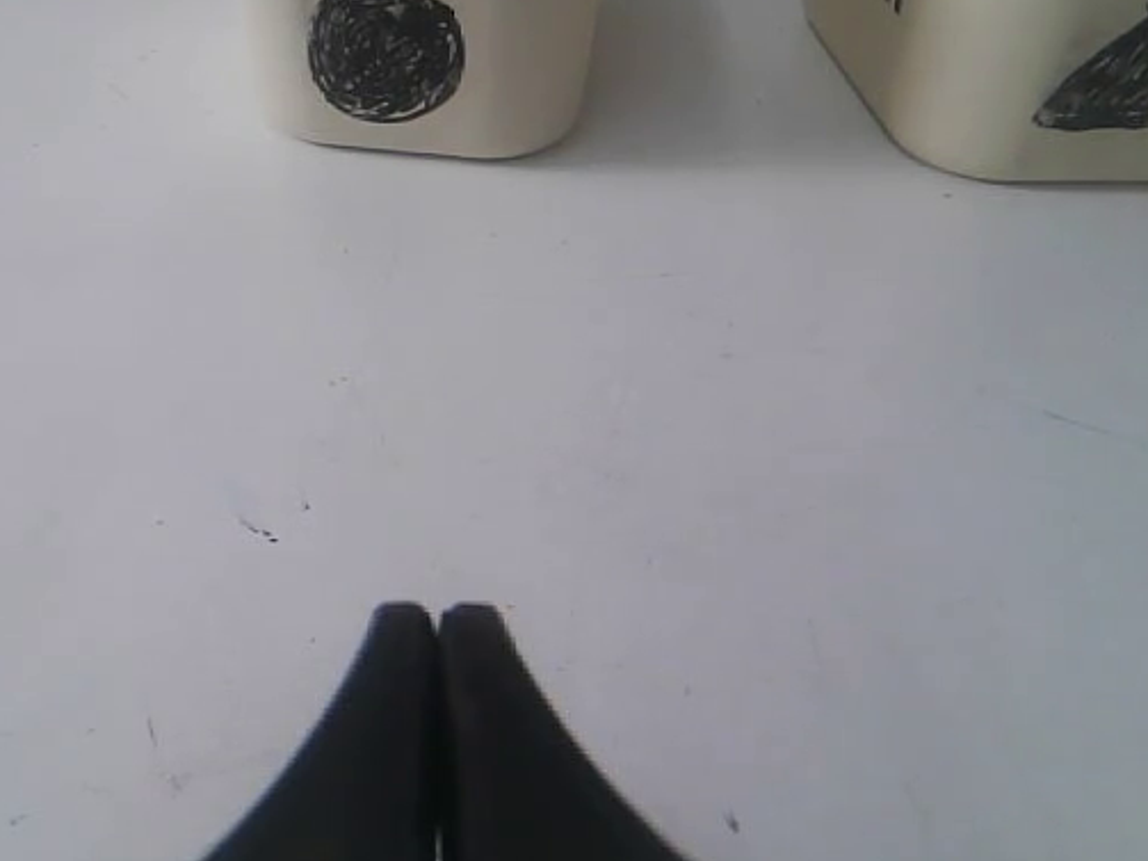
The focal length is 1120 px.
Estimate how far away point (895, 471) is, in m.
0.356
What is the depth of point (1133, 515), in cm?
34.3
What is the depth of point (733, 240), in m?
0.461
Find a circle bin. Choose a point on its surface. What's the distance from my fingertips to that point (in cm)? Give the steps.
Where the fingertips would meet: at (436, 685), depth ≈ 12.0 cm
Circle bin: at (421, 19), depth ≈ 45.3 cm
Ahead = object depth - fingertip depth = 45.3 - 12.0 = 33.3 cm
Right of the fingertips ≈ -0.1 cm
Down from the fingertips ≈ -17.9 cm
Distance = √(ahead² + right² + down²) = √(33.3² + (-0.1)² + (-17.9)²) = 37.8 cm
